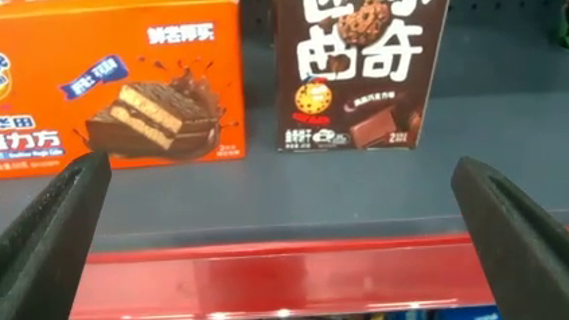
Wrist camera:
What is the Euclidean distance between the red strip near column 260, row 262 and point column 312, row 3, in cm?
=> It comes to 13.1 centimeters.
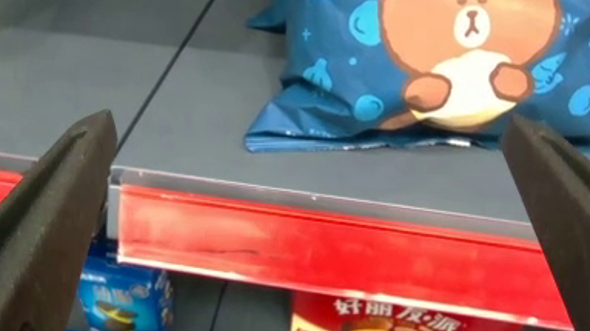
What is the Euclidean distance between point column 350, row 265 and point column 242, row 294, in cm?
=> It comes to 40.2 centimeters.
